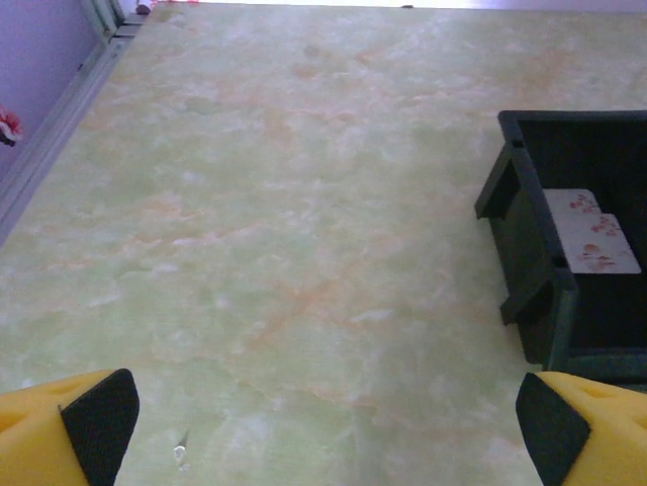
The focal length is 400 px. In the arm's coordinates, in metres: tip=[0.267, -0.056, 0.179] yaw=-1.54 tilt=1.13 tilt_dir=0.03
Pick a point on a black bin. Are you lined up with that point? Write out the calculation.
Black bin: at (564, 304)
Going straight down, the gripper lands at: (327, 459)
Gap right in the picture ≈ 0.121 m
Gap up in the picture ≈ 0.064 m
Picture right, in the arm's axes = (cos(yaw), sin(yaw)) = (cos(-1.54), sin(-1.54)) = (0.031, -1.000)
Picture up, in the arm's axes = (-sin(yaw), cos(yaw)) = (1.000, 0.031)
Move = gap right × picture right + gap up × picture up = 0.121 × (0.031, -1.000) + 0.064 × (1.000, 0.031) = (0.068, -0.119) m
Target = tip + move = (0.267, -0.056) + (0.068, -0.119) = (0.335, -0.175) m
Distance to move = √(0.068² + (-0.119)²) = 0.137 m
Lined up (within 0.02 m)? 0.137 ≥ 0.02, so no
